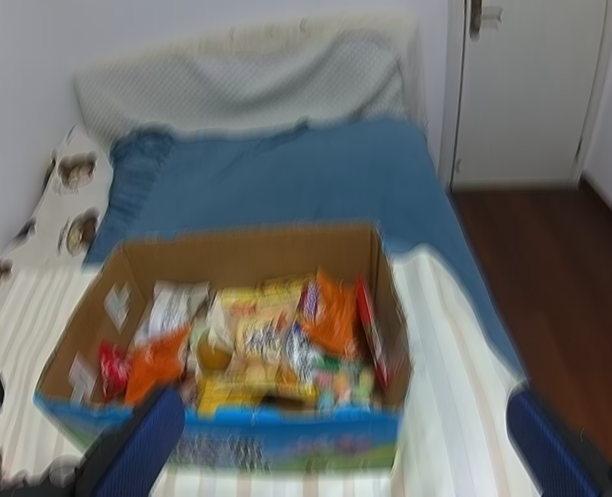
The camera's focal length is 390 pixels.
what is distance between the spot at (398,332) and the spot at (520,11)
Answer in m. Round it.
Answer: 1.6m
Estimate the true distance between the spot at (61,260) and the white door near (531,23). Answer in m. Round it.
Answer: 2.0m
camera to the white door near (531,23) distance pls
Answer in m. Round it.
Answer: 1.3m
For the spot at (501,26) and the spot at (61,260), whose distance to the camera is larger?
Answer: The spot at (501,26)
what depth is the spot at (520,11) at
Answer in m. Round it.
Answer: 1.2m
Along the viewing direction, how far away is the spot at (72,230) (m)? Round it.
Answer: 1.2m
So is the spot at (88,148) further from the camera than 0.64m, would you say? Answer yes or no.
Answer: Yes
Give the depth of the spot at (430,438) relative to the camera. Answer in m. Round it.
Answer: 0.3m
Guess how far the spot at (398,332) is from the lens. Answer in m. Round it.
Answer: 0.3m
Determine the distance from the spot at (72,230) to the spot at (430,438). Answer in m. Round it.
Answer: 1.3m
